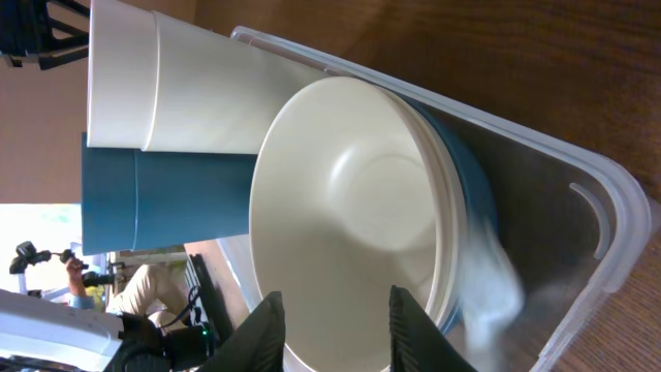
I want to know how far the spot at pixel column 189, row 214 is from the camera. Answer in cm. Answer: 25.3
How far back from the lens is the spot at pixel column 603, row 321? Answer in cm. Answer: 16.1
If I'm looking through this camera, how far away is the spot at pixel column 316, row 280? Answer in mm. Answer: 252
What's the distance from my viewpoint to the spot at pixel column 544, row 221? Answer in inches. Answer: 7.2
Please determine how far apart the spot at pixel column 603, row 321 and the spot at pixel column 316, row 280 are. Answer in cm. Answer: 16.9
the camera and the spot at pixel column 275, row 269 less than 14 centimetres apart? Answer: no
